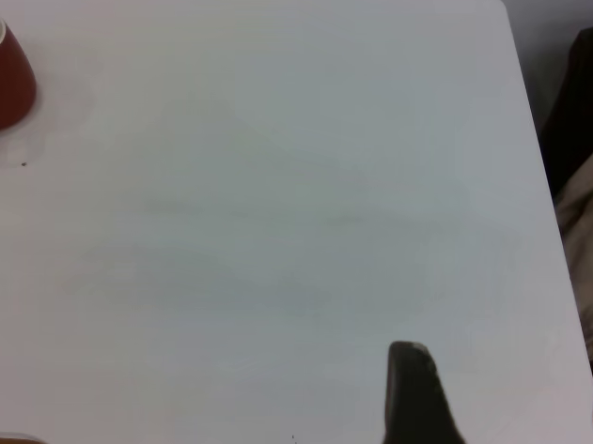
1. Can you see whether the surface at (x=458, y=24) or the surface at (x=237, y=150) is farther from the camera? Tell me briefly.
the surface at (x=458, y=24)
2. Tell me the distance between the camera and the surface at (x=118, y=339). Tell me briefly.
It's about 46.5 centimetres away.
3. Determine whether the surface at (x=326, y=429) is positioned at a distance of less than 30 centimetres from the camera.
No.
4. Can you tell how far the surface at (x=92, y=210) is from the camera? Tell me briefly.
Approximately 52.0 centimetres.
